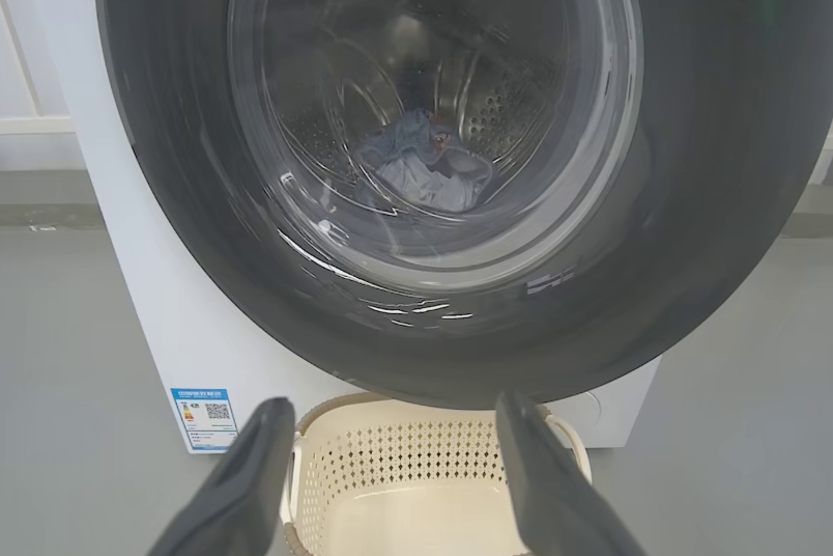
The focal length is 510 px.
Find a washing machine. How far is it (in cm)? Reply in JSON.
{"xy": [449, 160], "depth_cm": 56.6}
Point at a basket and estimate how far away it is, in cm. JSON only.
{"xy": [398, 523], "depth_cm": 59.8}
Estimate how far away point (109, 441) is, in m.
0.696
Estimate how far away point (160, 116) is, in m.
0.381
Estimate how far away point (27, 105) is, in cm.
104.7
